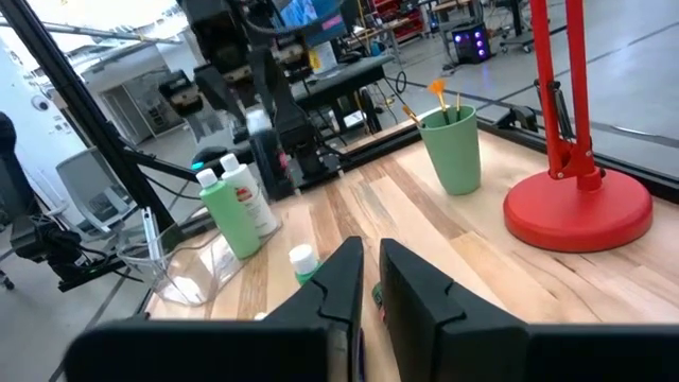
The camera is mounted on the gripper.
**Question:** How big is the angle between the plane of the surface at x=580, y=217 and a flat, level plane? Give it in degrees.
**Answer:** About 4 deg.

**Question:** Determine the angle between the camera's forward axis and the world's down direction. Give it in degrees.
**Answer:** About 65 deg.

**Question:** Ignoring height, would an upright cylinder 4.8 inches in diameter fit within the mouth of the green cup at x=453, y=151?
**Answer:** Nope.

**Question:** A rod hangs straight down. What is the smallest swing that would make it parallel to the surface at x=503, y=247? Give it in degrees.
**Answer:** About 90 deg.

